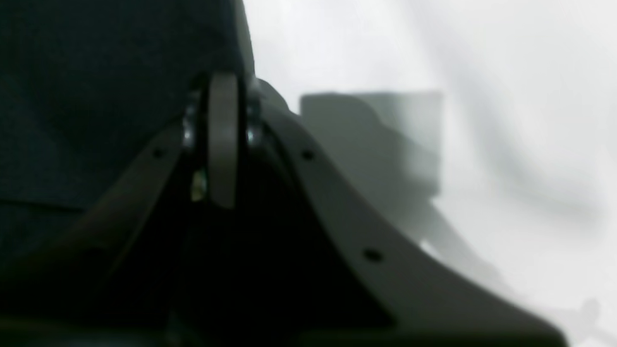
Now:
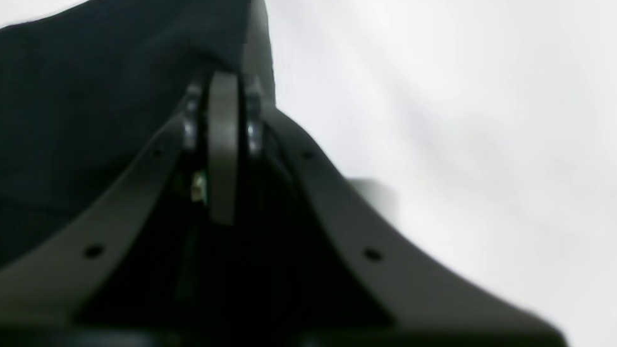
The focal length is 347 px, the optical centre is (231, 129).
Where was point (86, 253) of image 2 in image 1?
on the gripper
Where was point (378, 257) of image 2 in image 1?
on the gripper
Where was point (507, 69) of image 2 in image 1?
out of view
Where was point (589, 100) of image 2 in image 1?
out of view
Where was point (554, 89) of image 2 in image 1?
out of view
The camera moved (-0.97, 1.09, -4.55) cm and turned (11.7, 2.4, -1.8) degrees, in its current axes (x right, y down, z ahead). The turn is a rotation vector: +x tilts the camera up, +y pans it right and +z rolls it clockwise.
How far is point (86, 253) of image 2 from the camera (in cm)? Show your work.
Match in image 1: it moves with the camera, so can't triangulate
Depth by eye: about 5.7 cm
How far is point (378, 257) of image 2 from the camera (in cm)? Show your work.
Match in image 1: it moves with the camera, so can't triangulate
Depth by eye: about 5.7 cm
